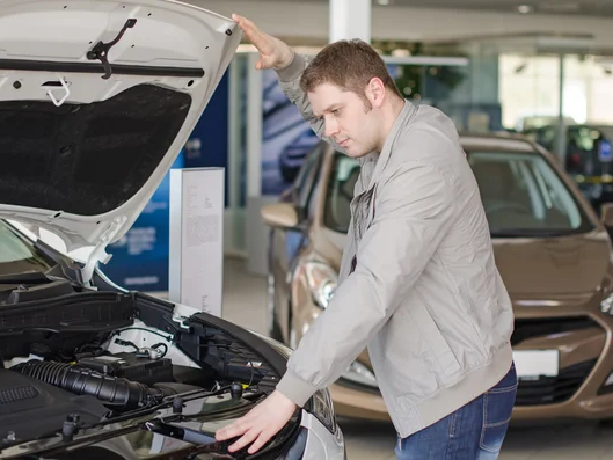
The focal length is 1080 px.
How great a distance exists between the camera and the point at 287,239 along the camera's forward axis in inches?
240

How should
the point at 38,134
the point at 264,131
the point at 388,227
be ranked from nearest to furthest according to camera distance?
the point at 388,227 → the point at 38,134 → the point at 264,131

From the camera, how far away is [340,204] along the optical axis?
5939 millimetres

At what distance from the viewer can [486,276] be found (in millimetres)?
2546

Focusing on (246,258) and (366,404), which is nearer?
(366,404)

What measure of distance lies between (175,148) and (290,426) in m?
1.09

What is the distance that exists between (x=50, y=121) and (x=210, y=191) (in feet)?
4.91

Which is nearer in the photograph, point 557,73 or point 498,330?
point 498,330

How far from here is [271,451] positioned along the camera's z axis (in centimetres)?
277

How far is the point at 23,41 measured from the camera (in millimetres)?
2737

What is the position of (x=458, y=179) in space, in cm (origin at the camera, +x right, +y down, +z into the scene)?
(35, -12, 248)

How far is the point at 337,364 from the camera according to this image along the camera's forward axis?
2335mm

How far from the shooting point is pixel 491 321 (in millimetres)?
2548

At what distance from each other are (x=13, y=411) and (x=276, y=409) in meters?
0.77

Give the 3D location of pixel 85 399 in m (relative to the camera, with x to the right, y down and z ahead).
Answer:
(-0.59, 0.45, 2.85)

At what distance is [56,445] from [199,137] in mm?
9507

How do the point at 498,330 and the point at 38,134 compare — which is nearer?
the point at 498,330

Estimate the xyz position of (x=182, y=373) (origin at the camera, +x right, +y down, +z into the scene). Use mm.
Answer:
(-386, 448, 3349)

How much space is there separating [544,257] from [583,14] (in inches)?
536

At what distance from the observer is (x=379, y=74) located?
251 cm

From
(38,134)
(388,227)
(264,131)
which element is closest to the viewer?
(388,227)

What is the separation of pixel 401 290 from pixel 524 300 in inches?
112

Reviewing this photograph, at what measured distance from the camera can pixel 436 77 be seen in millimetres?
14208
